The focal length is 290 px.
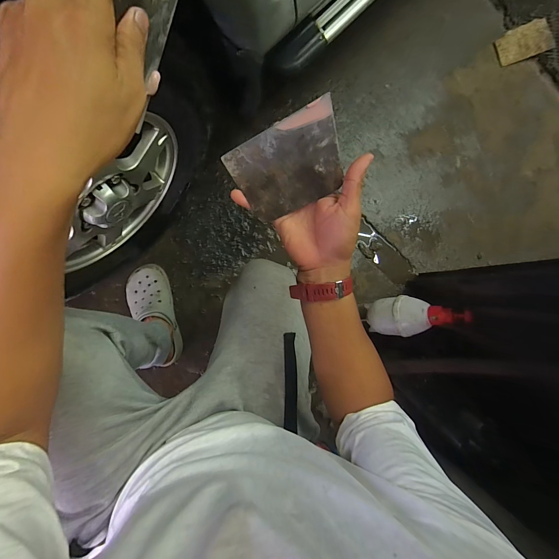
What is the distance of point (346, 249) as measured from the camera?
0.331 metres

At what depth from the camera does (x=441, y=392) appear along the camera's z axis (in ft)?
2.297

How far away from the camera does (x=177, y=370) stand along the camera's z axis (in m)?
0.844

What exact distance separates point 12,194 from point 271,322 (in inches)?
16.76

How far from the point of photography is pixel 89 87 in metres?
0.186

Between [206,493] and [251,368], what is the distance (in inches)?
9.91

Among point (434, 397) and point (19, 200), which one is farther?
point (434, 397)

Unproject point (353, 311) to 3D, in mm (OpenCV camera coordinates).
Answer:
(96, 42, 376)

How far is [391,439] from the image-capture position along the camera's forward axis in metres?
0.329

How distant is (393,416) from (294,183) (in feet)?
1.052

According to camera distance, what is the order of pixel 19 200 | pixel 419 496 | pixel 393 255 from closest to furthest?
pixel 19 200
pixel 419 496
pixel 393 255

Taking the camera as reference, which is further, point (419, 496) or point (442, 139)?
point (442, 139)

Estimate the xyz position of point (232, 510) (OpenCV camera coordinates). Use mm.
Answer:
(-42, 205, 255)

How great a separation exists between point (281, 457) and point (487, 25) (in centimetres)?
147.8

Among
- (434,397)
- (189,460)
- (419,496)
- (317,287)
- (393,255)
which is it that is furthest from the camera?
(393,255)

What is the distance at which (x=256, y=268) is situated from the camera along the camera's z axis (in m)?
0.594

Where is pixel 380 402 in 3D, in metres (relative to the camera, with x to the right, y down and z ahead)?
(0.139, 0.169, 0.393)

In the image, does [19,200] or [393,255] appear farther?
[393,255]

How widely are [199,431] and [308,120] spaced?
0.457 m

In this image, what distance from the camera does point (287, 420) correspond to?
53.6 cm

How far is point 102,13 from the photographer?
185mm

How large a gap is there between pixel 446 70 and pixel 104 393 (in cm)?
133.3

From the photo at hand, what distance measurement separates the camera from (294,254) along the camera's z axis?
1.181 ft
